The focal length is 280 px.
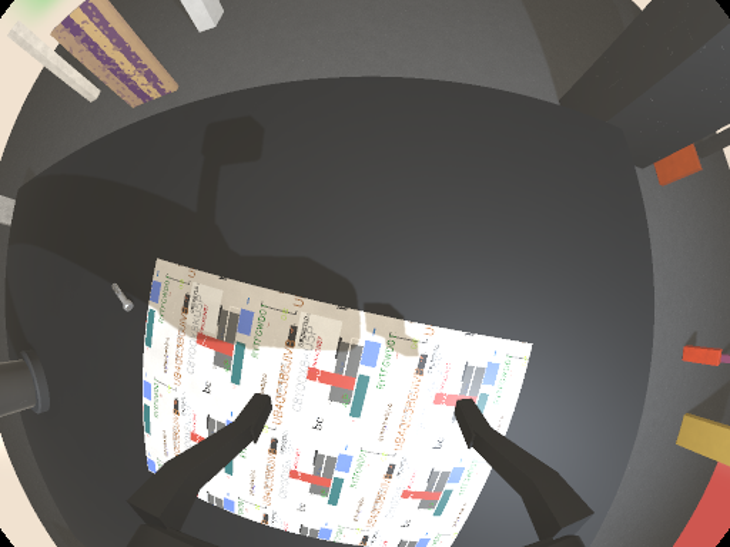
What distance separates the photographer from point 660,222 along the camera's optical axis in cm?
85.8

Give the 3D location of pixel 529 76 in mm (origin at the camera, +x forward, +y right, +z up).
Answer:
(909, 777, 932)

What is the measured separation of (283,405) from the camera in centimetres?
17.1

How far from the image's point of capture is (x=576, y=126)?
190mm

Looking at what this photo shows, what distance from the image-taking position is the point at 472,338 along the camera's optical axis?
6.87 inches

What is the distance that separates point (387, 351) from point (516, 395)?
10.7 cm

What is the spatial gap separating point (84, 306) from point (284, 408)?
0.767 feet

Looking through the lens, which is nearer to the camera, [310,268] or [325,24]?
[310,268]

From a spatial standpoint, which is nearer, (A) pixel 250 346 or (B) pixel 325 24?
(A) pixel 250 346

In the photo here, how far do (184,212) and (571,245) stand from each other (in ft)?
1.01

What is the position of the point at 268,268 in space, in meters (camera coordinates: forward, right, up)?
(0.178, -0.065, 0.003)

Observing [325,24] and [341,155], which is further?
[325,24]

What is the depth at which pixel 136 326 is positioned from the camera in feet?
0.57

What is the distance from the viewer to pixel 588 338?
0.17m

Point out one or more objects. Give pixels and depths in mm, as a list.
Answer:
- bolt (126, 301): 168 mm

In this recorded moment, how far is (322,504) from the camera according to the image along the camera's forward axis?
163 mm

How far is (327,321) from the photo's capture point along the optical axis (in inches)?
6.91

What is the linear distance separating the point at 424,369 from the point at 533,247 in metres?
0.12
